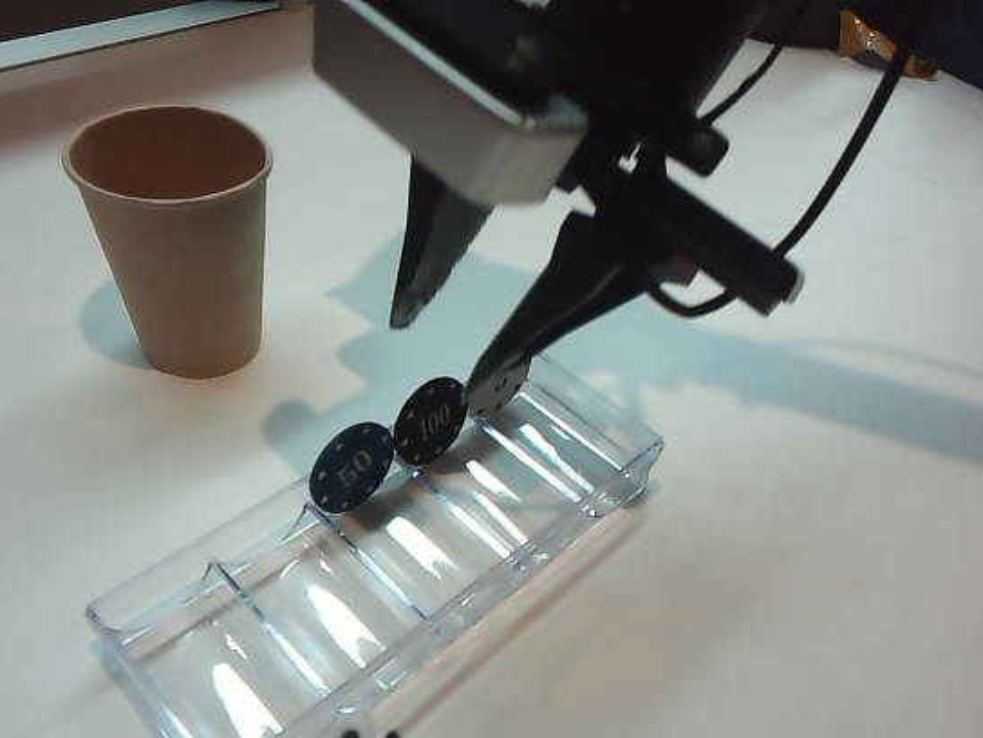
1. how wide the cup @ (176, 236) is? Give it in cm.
About 6.5 cm
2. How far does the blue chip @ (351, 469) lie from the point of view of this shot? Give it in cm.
About 29.9 cm
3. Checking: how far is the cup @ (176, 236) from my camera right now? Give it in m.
About 0.295 m
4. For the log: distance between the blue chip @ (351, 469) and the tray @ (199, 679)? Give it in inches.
About 3.4 in
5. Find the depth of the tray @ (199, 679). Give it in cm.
About 26.1 cm
